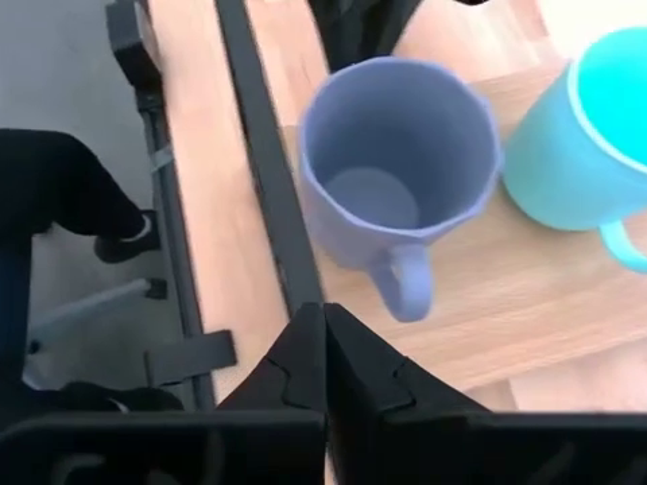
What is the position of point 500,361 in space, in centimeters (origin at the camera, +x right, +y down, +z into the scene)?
(10.8, 7.4, 27.6)

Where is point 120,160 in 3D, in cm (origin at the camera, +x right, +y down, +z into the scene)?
(-59.9, -24.0, 124.0)

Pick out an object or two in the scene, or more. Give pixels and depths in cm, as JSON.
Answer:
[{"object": "grey-blue mug", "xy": [394, 175], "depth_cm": 26.9}]

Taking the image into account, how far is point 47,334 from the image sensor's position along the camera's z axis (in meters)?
1.016

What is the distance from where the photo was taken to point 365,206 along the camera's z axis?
0.893 ft

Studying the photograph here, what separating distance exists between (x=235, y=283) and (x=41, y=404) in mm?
412

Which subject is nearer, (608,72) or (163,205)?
(608,72)

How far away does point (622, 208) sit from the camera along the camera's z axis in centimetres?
23.8

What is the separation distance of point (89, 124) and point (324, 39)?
1286 millimetres

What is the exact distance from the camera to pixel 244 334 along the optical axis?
303 mm

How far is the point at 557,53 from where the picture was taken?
392 millimetres

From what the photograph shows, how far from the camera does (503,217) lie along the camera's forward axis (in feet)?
0.995

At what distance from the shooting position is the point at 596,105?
0.252m

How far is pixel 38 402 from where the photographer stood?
0.533 metres

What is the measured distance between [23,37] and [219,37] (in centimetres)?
141.7

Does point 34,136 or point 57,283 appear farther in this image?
point 57,283

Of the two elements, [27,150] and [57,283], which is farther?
[57,283]

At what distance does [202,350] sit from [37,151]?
50.7cm
